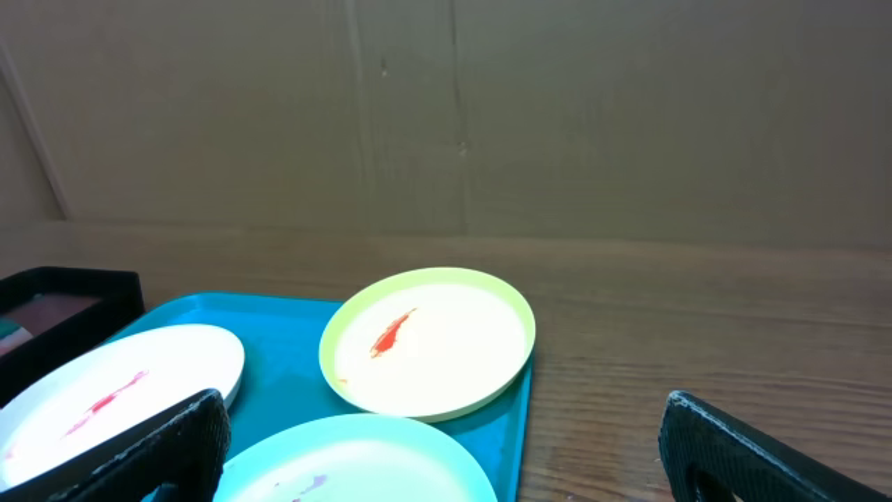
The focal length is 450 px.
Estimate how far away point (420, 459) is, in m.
0.29
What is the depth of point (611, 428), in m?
0.32
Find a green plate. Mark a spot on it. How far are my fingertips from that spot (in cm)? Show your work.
Where the fingertips would meet: at (441, 415), depth ≈ 9.5 cm
Green plate: at (428, 339), depth ≈ 41.1 cm
Forward = object depth - fingertip depth = 41.1 - 9.5 = 31.6 cm
Right of the fingertips ≈ -1.2 cm
Down from the fingertips ≈ 4.7 cm
Total distance = sqrt(forward^2 + right^2 + down^2) = sqrt(31.6^2 + (-1.2)^2 + 4.7^2) = 32.0 cm
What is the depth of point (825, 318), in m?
0.41
